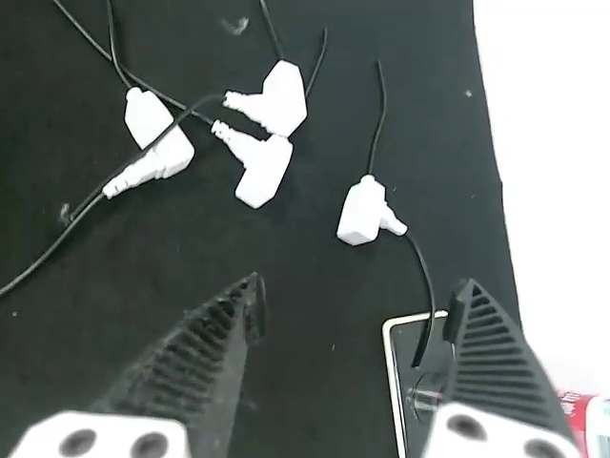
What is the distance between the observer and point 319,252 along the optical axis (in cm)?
34.1

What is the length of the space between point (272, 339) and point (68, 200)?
161 mm

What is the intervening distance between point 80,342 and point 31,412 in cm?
4.2

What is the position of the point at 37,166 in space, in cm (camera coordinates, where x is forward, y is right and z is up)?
(25.7, -15.5, 3.3)

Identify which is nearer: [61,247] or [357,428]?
[61,247]

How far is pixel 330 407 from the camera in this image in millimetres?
322

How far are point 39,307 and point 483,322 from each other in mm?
239

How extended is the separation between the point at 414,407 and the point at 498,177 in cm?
25.3

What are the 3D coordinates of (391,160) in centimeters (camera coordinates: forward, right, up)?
(39.3, 8.3, 5.6)

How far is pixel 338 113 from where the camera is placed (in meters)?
0.37

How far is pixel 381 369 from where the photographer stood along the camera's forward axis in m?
0.35

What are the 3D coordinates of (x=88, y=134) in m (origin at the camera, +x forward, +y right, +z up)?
(0.274, -0.133, 0.056)

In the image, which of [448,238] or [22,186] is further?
[448,238]

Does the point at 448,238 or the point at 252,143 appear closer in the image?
the point at 252,143

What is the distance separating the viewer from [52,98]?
267 millimetres

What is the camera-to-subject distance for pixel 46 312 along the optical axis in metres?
0.25

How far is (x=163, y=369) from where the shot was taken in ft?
0.30

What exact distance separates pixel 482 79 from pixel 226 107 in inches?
12.00

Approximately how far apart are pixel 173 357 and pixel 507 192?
44.6cm

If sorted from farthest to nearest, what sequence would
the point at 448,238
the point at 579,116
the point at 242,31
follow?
the point at 579,116, the point at 448,238, the point at 242,31

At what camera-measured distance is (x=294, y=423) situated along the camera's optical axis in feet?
1.01

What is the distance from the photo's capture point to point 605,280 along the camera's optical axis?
0.48m

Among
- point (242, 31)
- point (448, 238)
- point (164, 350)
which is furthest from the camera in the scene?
point (448, 238)
